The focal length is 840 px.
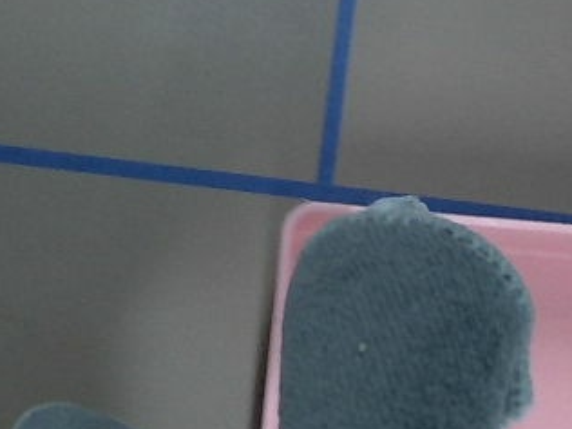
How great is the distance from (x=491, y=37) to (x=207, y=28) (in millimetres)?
172

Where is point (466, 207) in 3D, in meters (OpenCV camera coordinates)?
(0.106, -0.004, 0.495)

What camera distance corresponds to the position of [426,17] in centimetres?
49.9

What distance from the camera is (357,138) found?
49.1cm

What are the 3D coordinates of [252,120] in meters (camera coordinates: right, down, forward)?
(-0.020, -0.055, 0.486)

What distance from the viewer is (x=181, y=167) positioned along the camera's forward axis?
18.95 inches

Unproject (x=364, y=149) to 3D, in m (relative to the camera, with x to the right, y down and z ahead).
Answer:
(0.046, -0.038, 0.491)

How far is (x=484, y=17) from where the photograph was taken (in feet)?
1.65

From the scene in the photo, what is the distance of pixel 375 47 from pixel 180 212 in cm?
15.2

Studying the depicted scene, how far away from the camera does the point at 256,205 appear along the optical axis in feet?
1.59

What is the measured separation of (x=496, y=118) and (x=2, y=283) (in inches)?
11.84

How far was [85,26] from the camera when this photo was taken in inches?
18.95

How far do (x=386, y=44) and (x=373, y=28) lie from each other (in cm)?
1.2

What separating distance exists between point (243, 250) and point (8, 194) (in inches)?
5.37

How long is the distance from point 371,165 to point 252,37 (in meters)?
0.10

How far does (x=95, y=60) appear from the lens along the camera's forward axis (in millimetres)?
481

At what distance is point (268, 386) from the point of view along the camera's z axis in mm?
475

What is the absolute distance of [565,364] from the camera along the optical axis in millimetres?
492
